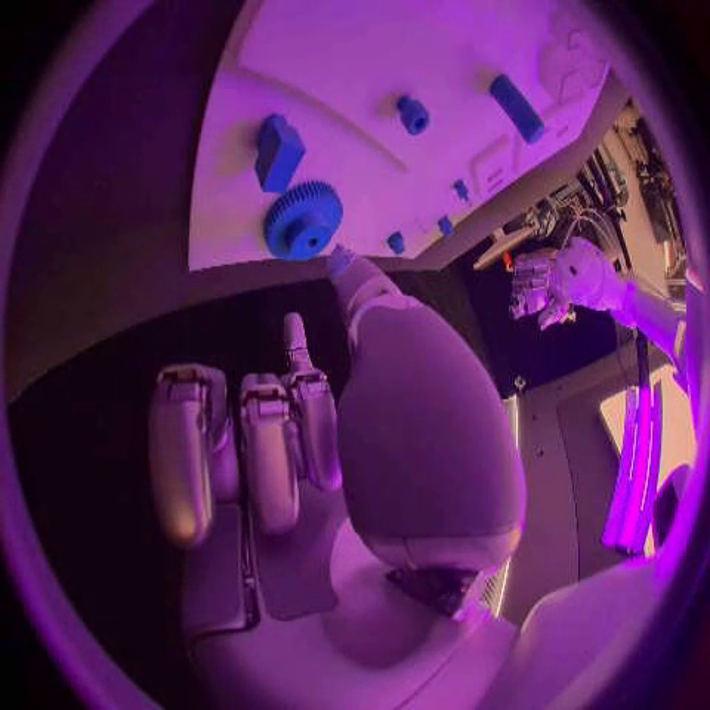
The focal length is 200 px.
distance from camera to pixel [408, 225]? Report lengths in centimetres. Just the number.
23.9
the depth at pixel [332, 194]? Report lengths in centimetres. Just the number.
11.9
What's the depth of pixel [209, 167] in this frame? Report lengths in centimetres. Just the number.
6.6
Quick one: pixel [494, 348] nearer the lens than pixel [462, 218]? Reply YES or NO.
NO
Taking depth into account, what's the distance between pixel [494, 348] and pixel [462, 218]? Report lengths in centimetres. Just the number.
262.7
